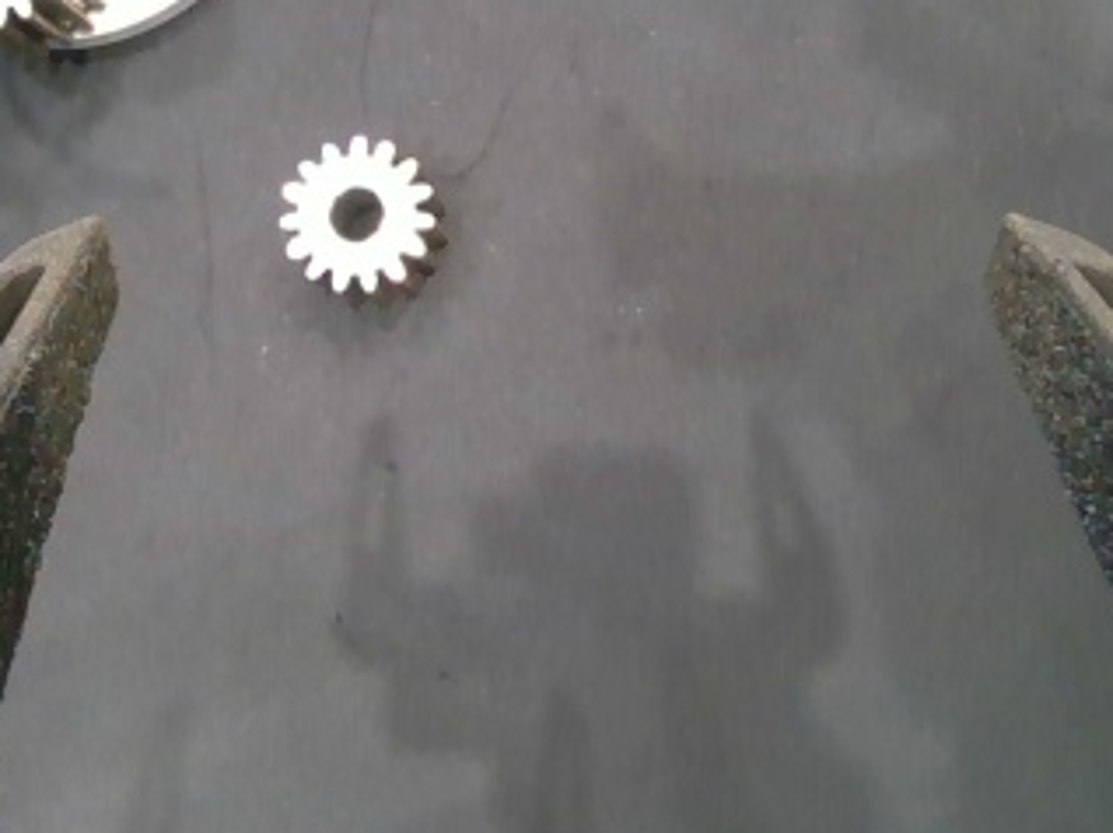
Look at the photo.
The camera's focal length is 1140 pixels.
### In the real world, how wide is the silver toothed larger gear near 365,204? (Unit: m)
0.040 metres

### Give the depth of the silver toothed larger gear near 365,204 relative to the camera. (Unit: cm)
30.7 centimetres

